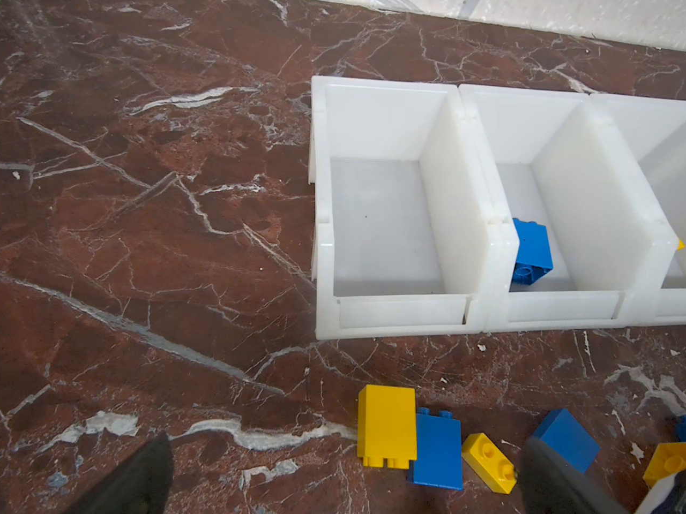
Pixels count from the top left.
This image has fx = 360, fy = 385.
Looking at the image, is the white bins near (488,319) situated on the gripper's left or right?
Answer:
right
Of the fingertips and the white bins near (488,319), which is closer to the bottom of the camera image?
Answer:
the fingertips
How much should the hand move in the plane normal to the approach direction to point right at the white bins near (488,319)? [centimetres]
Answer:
right by 10.3 and down by 6.4
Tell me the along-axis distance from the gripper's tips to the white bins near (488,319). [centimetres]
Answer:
14.5
